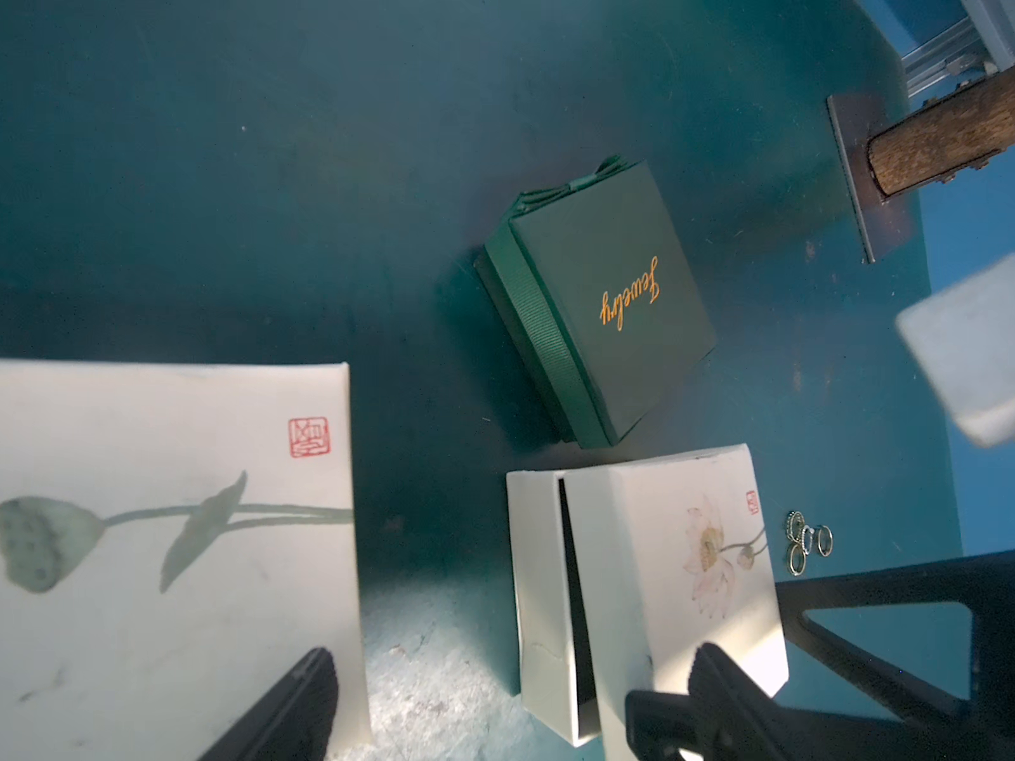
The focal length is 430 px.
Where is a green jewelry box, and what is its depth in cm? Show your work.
Location: (582, 267)
Edges: (548, 189), (653, 406)
Span in the image = sqrt((653 - 548)**2 + (406 - 189)**2) = 241 px
Real span ~ 8.5 cm
Distance = focal length * real span / span in the image = 430 * 8.5 / 241 = 15.2 cm
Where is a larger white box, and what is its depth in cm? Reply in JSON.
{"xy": [134, 540], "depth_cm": 8.3}
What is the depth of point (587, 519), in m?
0.134
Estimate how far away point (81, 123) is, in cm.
11.1
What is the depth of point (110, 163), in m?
0.114
